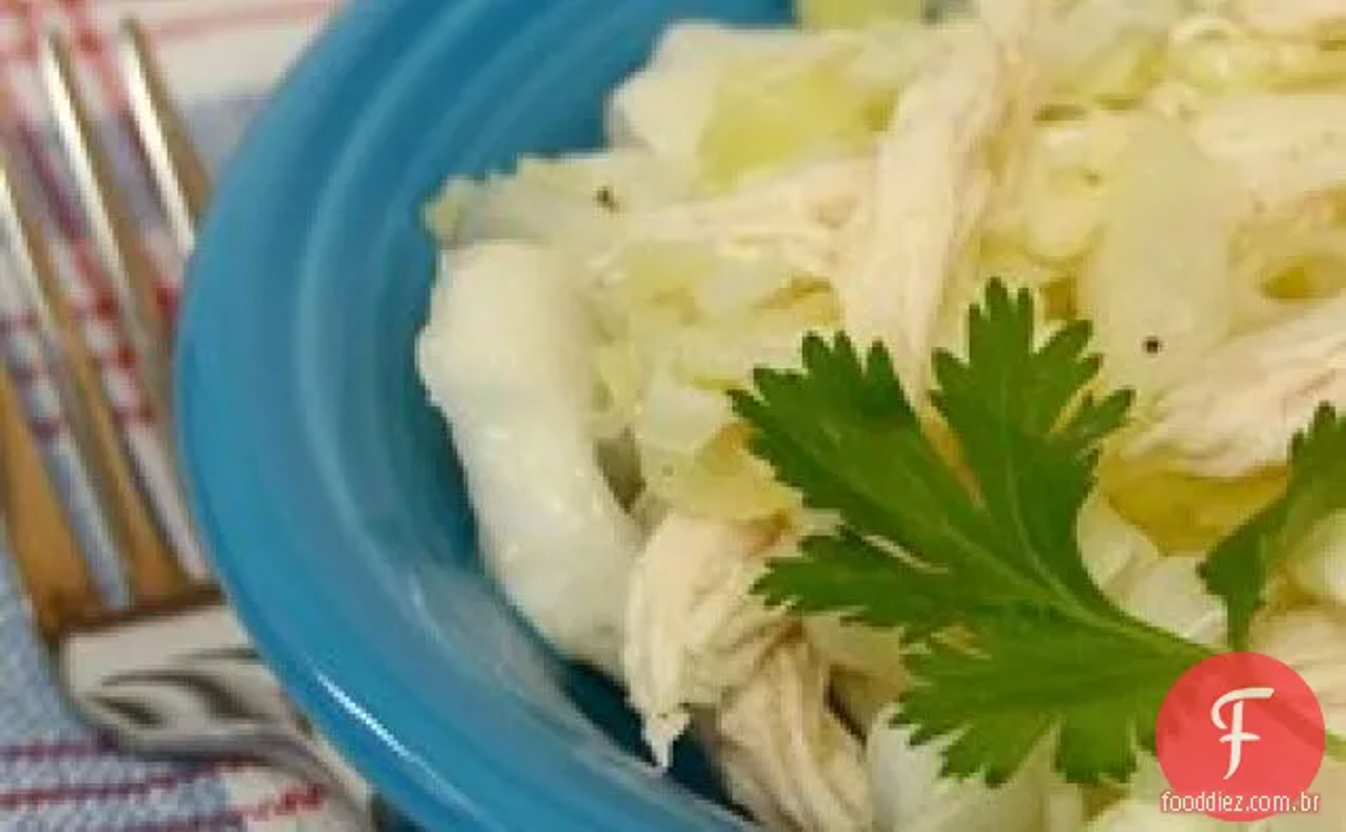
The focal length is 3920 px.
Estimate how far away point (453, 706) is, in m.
0.338
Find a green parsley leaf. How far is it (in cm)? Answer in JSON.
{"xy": [972, 540], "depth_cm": 32.9}
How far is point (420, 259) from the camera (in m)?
0.401
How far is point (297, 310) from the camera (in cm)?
38.3
